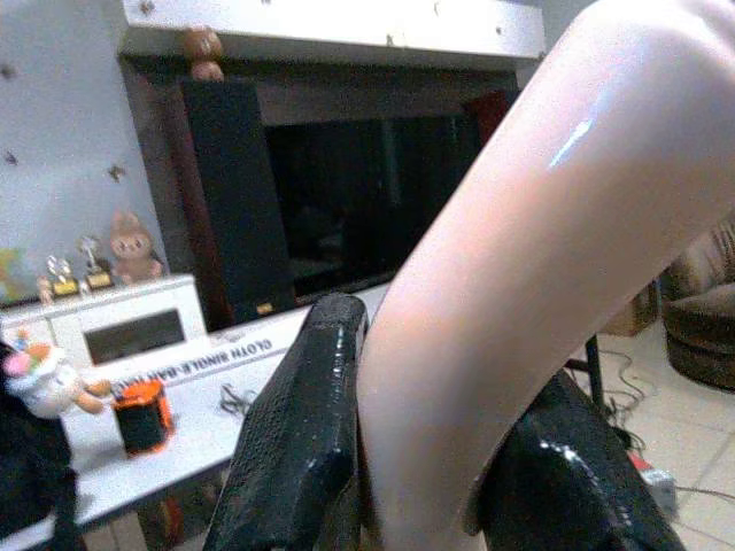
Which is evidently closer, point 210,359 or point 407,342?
point 407,342

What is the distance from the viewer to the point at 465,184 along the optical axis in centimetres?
6.3

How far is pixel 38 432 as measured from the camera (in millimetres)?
558

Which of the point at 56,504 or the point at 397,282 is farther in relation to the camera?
the point at 56,504

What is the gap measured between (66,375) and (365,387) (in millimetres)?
652

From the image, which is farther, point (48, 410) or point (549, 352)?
point (48, 410)

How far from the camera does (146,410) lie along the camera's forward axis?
667 mm

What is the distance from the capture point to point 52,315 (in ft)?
3.574

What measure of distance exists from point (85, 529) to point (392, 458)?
0.623m

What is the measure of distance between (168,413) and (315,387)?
77.2 cm

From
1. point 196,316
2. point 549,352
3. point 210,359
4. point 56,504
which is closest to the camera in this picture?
point 549,352

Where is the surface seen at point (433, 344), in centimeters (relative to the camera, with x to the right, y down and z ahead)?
(0.8, 0.9, 5.9)

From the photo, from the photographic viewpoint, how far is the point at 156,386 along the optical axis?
72.9 centimetres

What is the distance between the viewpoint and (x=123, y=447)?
65.5cm

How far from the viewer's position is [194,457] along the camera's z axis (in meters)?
0.627

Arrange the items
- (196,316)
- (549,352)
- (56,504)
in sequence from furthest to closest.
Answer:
1. (196,316)
2. (56,504)
3. (549,352)

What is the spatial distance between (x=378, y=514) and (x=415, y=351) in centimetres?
2.4

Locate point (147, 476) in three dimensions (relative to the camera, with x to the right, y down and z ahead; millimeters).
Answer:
(-285, 267, 598)

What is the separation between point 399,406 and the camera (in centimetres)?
6.0

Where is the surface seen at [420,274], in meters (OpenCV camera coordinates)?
(0.007, 0.001, 0.063)

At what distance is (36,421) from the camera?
0.556 m

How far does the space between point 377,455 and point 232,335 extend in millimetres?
1006
